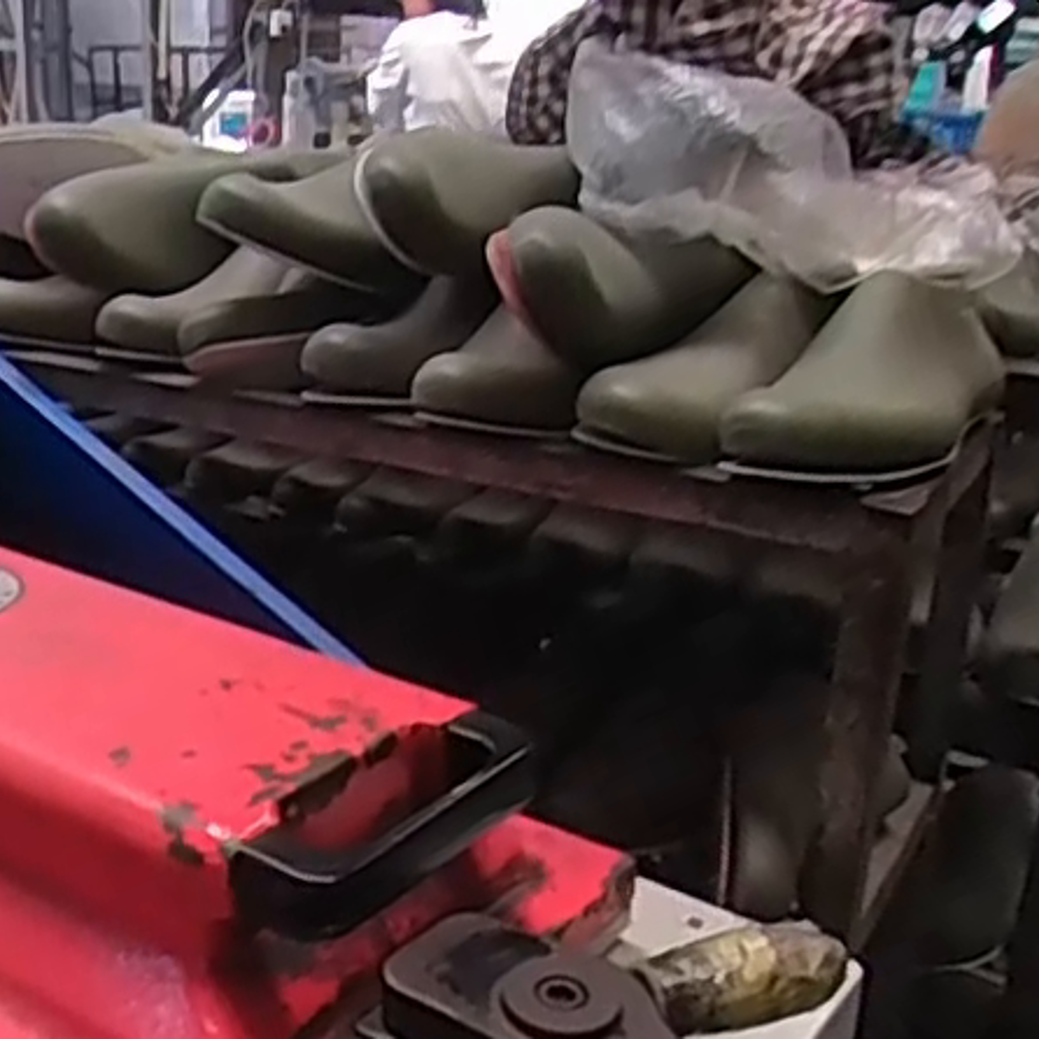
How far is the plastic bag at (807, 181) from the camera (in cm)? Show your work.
Edges: (565, 113), (1023, 256)
Physical size ≈ 28.1 cm
Size in the image = √((1023 − 565)² + (256 − 113)²) = 480 px
Focal length ≈ 1400 px
Distance from the camera = focal length × physical size / size in the image = 1400 × 28.1 / 480 = 82.0 cm
